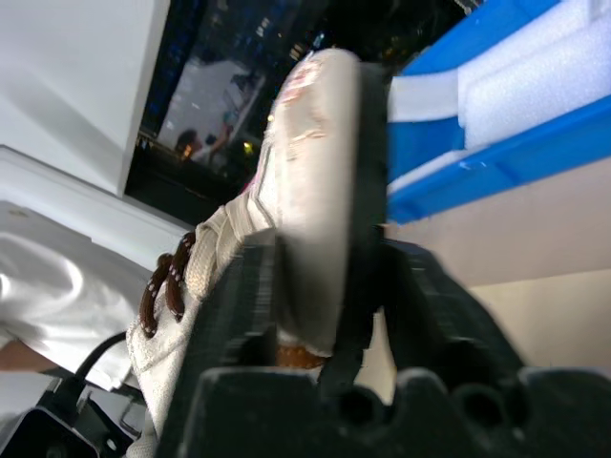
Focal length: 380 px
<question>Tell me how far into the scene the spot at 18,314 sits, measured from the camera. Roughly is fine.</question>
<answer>Roughly 81 cm.</answer>
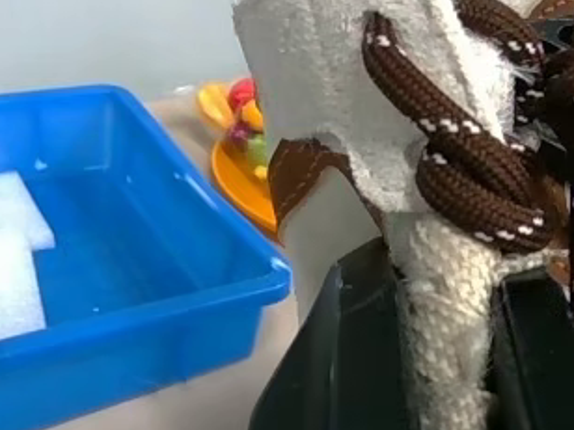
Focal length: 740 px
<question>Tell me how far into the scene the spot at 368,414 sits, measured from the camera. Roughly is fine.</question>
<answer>Roughly 6 cm.</answer>
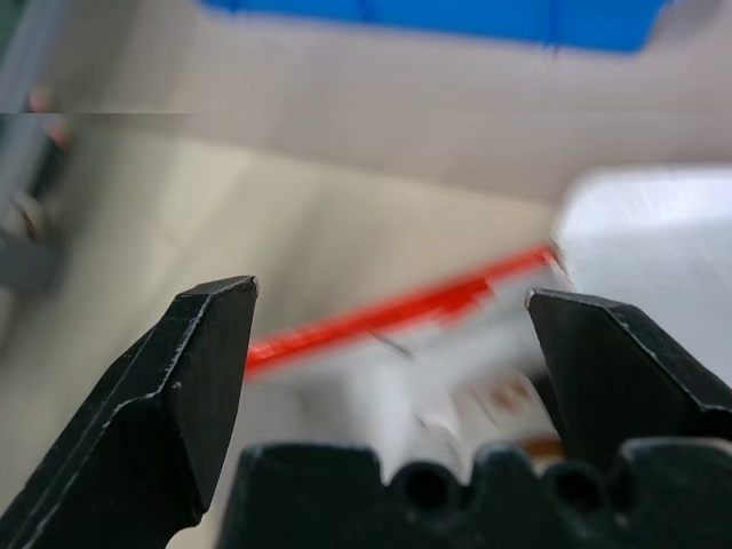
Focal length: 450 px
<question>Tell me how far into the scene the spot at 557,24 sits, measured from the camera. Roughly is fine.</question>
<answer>Roughly 22 cm.</answer>
